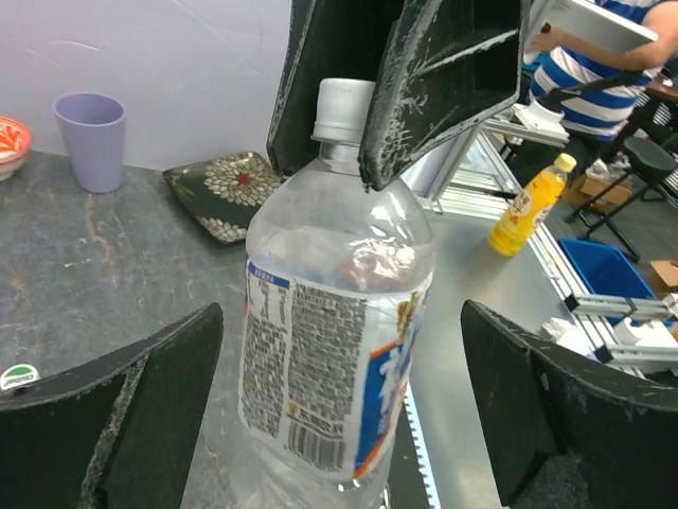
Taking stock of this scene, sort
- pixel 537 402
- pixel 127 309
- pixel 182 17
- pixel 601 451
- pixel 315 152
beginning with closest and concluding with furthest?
1. pixel 601 451
2. pixel 537 402
3. pixel 315 152
4. pixel 127 309
5. pixel 182 17

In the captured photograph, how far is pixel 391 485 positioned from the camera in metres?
0.468

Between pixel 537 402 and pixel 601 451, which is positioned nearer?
pixel 601 451

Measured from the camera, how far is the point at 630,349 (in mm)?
723

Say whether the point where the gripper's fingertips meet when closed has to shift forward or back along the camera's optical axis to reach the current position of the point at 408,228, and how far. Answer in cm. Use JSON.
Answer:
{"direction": "back", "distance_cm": 1.8}

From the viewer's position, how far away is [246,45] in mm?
646

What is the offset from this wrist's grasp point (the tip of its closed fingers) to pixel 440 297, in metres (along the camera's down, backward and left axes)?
(0.052, -0.555, -0.163)

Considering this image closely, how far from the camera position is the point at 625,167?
2.800 metres

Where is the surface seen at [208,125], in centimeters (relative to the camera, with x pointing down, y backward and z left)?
(-23.0, -73.0, 24.2)

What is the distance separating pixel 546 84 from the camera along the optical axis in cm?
142.6

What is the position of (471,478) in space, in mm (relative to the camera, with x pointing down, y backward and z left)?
(273, -504, -155)

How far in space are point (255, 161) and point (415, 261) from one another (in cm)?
69.5

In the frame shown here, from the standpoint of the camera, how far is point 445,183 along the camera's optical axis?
34.46 inches

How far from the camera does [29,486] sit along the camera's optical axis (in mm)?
61

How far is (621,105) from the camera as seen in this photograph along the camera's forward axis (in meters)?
1.388

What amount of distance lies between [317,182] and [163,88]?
65.8 centimetres

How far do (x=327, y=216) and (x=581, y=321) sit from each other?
787mm

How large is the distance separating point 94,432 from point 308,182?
90 mm

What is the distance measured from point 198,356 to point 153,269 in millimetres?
501

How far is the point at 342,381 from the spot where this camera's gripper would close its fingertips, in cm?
2.8

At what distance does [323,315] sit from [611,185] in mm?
3105

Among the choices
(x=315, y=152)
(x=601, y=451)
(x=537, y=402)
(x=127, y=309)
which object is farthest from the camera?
(x=127, y=309)

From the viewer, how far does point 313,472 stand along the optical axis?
0.484 feet

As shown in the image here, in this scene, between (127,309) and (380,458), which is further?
(127,309)

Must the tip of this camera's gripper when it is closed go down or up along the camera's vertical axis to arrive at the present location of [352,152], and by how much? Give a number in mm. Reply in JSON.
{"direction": "up", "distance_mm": 52}

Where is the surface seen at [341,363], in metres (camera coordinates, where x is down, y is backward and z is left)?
(0.033, -0.129, 0.001)

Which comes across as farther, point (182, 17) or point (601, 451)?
point (182, 17)
